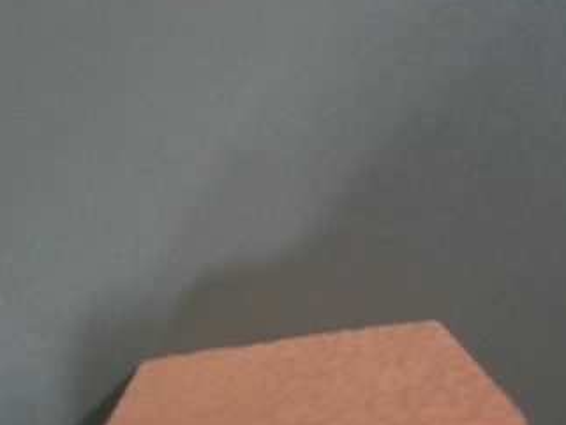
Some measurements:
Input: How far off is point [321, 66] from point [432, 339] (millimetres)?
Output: around 58 mm
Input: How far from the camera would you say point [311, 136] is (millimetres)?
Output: around 167 mm
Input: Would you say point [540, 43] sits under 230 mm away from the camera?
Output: yes
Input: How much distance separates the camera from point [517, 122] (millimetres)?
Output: around 168 mm
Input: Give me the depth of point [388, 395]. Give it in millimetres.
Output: around 126 mm
